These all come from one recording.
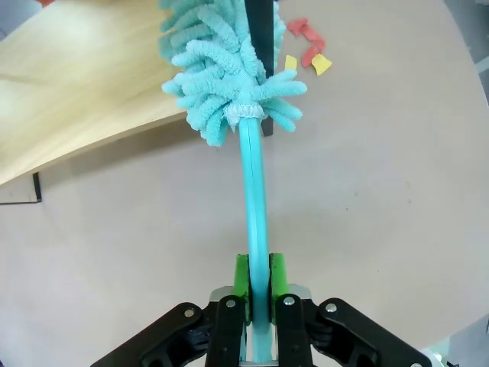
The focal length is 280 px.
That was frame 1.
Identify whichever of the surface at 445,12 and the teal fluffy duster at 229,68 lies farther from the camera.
The surface at 445,12 sits farther back.
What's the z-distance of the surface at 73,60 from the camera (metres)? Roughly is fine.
Roughly 0.21 m from the viewpoint.
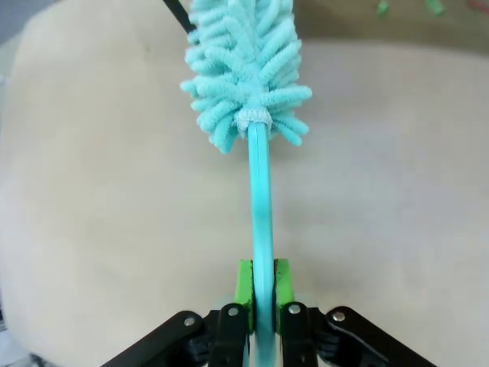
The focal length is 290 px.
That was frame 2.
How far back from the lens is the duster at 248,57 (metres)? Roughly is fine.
The depth is 0.13 m.
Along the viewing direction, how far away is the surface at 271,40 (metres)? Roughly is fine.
That's 0.13 m.
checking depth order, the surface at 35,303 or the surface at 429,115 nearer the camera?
The surface at 429,115, it seems.
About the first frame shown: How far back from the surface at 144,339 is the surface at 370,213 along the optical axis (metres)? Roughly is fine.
It's 0.26 m deeper.
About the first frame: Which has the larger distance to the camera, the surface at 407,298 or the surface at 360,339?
The surface at 407,298, it's more distant.
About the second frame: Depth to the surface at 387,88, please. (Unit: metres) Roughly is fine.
It's roughly 0.25 m from the lens.
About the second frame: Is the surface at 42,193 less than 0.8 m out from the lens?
yes
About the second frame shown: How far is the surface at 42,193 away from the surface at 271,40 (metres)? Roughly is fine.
Roughly 0.36 m.
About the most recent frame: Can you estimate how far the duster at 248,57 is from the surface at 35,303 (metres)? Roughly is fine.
The distance is about 0.44 m.
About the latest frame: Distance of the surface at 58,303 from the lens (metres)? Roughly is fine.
Close to 0.31 m.
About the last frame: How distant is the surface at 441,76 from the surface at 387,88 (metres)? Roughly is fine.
Approximately 0.07 m.
